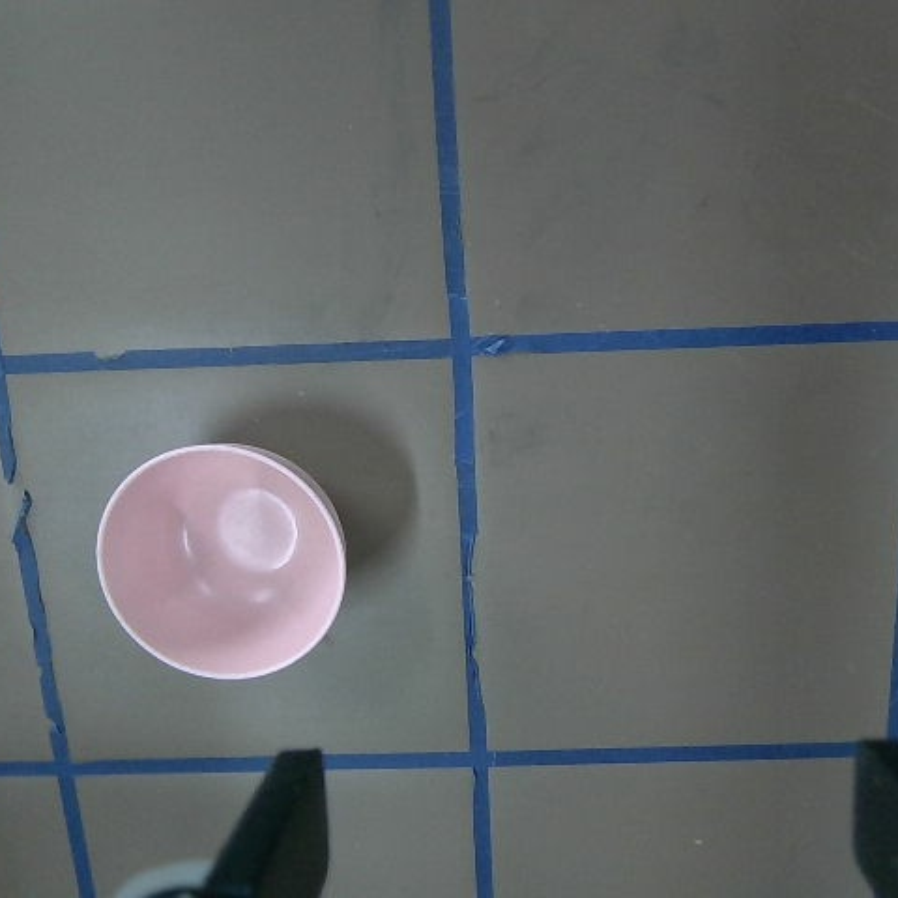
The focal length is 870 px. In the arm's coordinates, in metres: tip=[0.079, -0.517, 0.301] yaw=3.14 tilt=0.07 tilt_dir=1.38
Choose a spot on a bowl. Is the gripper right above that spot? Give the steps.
Bowl: pixel (219, 537)
Going straight down, the gripper lands at: (554, 465)
Error right in the picture ≈ -0.179 m
Error up in the picture ≈ -0.035 m
Picture right, in the arm's axes = (cos(yaw), sin(yaw)) = (cos(3.14), sin(3.14)) = (-1.000, 0.002)
Picture up, in the arm's axes = (-sin(yaw), cos(yaw)) = (-0.002, -1.000)
Move = error right × picture right + error up × picture up = -0.179 × (-1.000, 0.002) + (-0.035) × (-0.002, -1.000) = (0.179, 0.035) m
Target = tip + move = (0.079, -0.517) + (0.179, 0.035) = (0.258, -0.482) m
Distance to move = √(0.179² + 0.035²) = 0.182 m
Lined up (within 0.02 m)? 0.182 ≥ 0.02, so no
